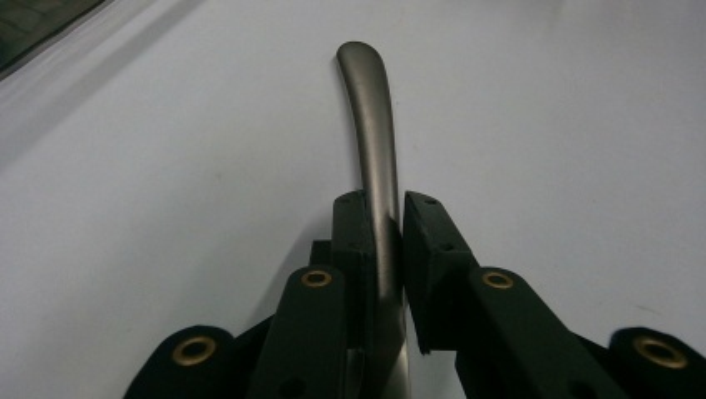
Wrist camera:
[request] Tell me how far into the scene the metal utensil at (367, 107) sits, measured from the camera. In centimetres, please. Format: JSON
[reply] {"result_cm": 12.8}
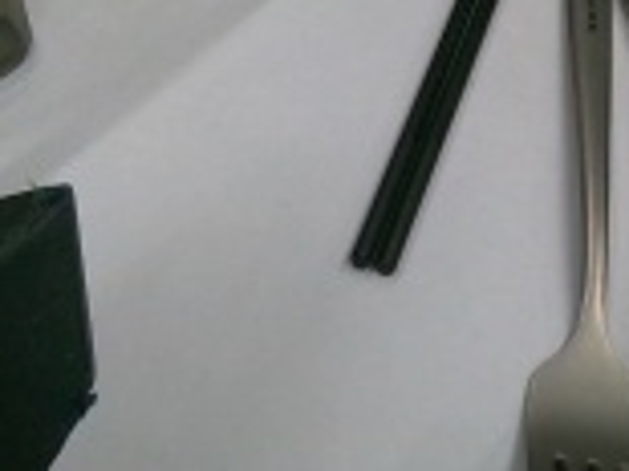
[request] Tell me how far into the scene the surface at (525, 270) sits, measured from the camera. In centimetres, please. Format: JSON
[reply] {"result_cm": 18.4}
